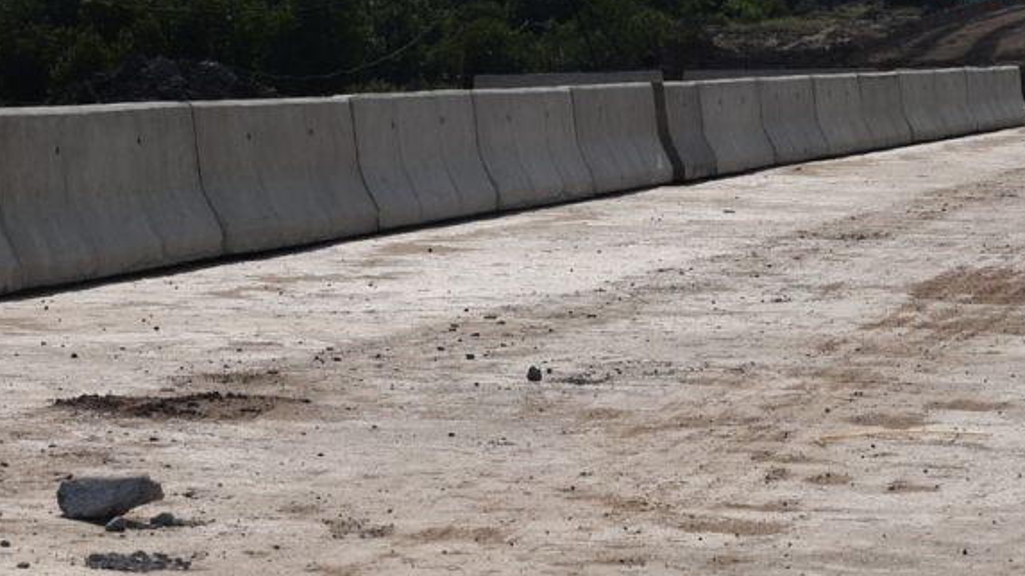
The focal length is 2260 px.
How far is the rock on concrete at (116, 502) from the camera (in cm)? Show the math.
Edges: (55, 496), (164, 495)
Real span: about 39.2 cm
Span in pixels = sqrt((164 - 55)^2 + (496 - 495)^2) = 109 px
Distance = focal length * real span / span in pixels = 2260 * 39.2 / 109 = 812.8 cm
